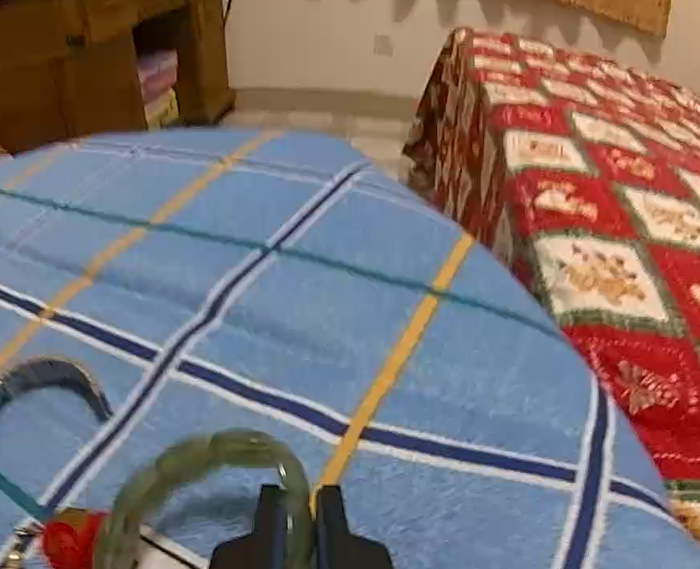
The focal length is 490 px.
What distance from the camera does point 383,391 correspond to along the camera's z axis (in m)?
0.170

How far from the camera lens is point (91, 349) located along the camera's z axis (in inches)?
7.28

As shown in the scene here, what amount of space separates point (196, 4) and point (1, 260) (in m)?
1.691

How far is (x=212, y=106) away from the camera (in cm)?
189.3

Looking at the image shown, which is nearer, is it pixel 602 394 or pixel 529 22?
pixel 602 394

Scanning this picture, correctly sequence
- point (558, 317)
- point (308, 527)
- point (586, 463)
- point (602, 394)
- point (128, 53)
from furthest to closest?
point (128, 53)
point (558, 317)
point (602, 394)
point (586, 463)
point (308, 527)

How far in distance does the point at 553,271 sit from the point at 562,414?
14.6 cm

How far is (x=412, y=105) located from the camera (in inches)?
81.21

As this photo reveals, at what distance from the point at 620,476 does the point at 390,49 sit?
2.097m

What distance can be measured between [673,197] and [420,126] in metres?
1.050

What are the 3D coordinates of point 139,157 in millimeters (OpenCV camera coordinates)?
(-147, -97, 324)

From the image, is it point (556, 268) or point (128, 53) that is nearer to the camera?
point (556, 268)

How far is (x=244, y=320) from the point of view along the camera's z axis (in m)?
0.197

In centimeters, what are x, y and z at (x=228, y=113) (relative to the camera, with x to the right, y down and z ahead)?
(-52.4, -79.8, 210.1)

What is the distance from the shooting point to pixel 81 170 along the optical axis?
1.026 ft

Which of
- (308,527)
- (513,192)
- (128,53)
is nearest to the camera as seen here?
(308,527)

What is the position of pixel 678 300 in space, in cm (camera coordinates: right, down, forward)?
(20.0, 0.0, 25.0)

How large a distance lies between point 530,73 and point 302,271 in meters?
0.652

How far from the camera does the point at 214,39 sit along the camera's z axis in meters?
1.769

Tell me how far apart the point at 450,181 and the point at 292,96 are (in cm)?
145.5

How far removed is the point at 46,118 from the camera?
98.8 cm

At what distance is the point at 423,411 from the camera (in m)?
0.162

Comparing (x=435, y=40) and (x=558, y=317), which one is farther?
(x=435, y=40)
